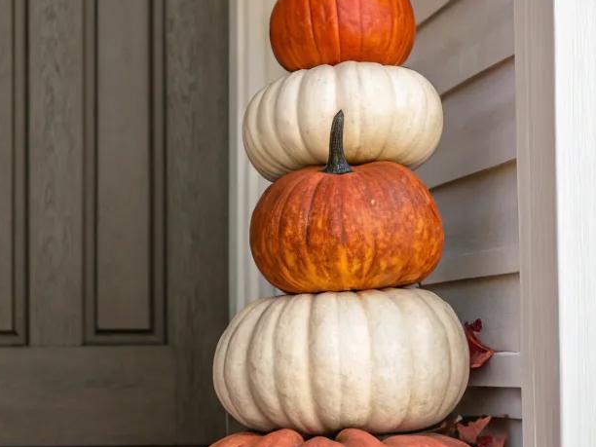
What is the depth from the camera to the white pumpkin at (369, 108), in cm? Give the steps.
Edge pixels: (242, 128), (443, 110)
Physical size across the line of sight ≈ 36.7 cm
Size in the image = sqrt((443 - 242)^2 + (128 - 110)^2) = 202 px
Focal length ≈ 1370 px
Depth = focal length * physical size / size in the image = 1370 * 36.7 / 202 = 248.9 cm
